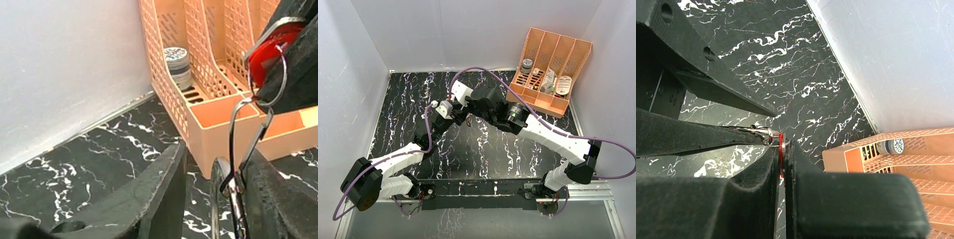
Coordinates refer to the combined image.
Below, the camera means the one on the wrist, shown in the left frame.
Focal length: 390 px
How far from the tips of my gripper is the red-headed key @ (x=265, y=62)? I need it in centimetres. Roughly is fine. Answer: 5 cm
